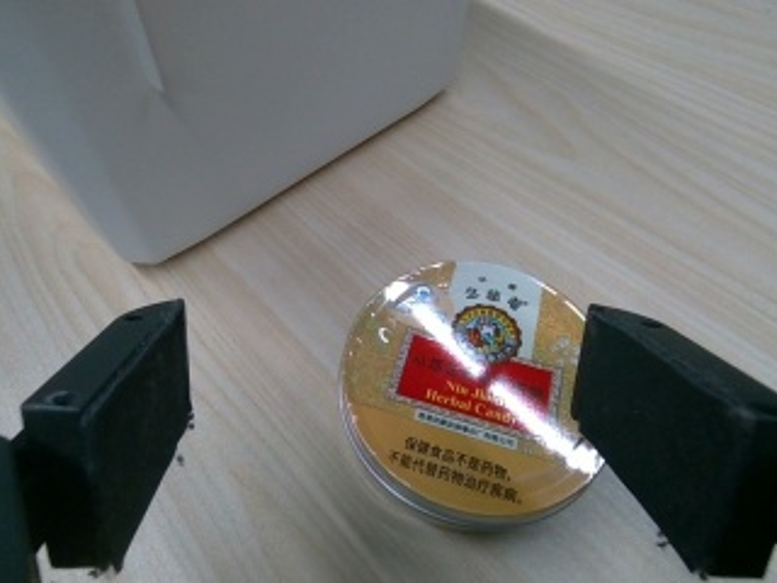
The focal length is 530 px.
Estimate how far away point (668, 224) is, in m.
0.19
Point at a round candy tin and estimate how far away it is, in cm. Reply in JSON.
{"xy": [464, 336], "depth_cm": 14.1}
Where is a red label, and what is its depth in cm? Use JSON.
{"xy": [498, 394], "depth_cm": 13.2}
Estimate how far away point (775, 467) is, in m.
0.06
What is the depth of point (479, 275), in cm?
15.1
